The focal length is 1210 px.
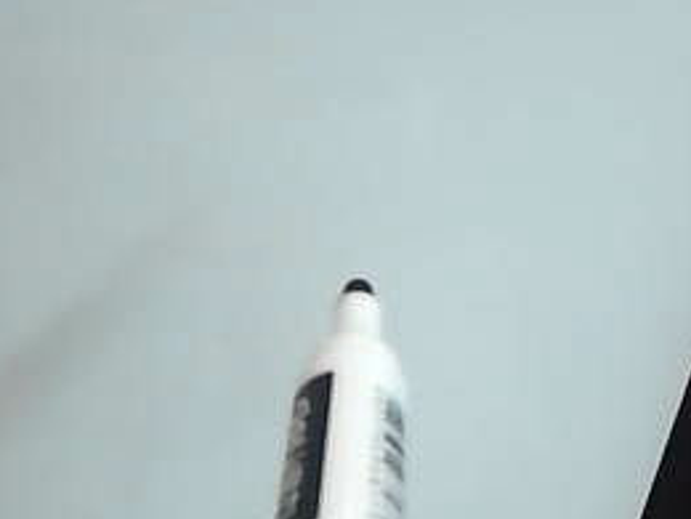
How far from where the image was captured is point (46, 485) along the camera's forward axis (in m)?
0.35

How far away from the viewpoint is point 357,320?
0.16 metres

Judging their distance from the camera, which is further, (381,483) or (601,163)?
(601,163)

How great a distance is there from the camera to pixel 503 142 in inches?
11.73

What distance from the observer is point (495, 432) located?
0.33 metres

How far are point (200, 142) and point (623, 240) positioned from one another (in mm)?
109

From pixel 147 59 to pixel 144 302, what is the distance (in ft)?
0.21

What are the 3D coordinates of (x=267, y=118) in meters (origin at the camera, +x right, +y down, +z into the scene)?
(-0.019, -0.034, 0.299)

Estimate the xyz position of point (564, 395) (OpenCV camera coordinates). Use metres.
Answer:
(0.060, 0.037, 0.328)

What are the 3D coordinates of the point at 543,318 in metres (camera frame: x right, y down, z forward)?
(0.053, 0.015, 0.318)

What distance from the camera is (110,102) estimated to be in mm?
300

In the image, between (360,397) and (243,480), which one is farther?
(243,480)

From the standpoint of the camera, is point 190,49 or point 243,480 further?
point 243,480

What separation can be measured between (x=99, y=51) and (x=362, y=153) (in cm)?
6.6

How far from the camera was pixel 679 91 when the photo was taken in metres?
0.29

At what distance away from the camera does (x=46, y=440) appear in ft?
1.13

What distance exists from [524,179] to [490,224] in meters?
0.01

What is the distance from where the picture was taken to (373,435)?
14.1cm

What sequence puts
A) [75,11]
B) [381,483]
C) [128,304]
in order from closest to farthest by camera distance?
[381,483] → [75,11] → [128,304]

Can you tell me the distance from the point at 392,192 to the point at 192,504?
11.4cm

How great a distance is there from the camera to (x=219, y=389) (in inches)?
13.13

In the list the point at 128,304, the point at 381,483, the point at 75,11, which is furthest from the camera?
the point at 128,304
